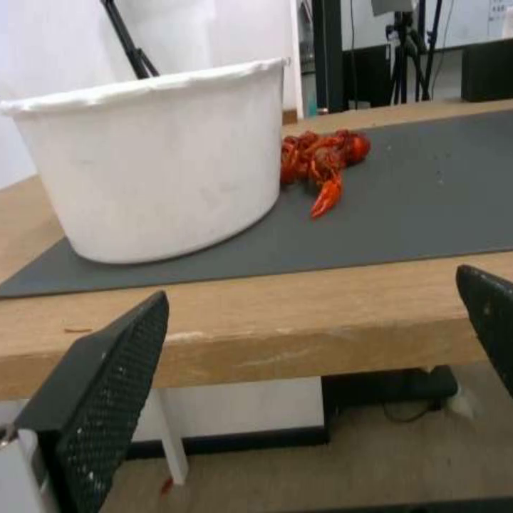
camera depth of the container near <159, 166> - 8.4 in.
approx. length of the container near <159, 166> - 6.8 in.
